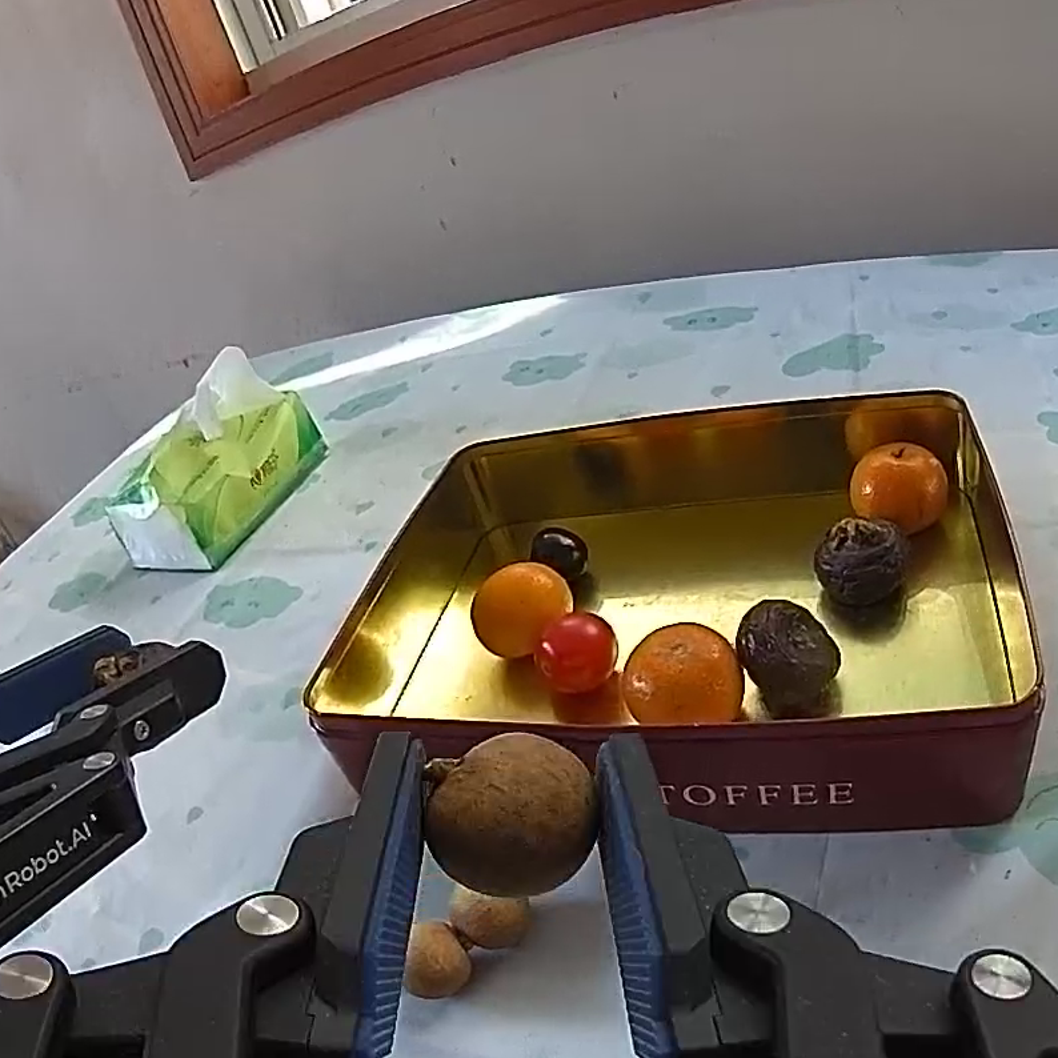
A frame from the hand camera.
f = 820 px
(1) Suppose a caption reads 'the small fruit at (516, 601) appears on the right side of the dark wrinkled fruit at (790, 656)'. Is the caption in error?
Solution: yes
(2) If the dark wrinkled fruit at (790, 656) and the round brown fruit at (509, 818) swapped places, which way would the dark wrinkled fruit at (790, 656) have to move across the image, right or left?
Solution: left
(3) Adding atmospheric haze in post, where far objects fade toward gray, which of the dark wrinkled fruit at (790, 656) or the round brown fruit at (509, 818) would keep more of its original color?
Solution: the round brown fruit
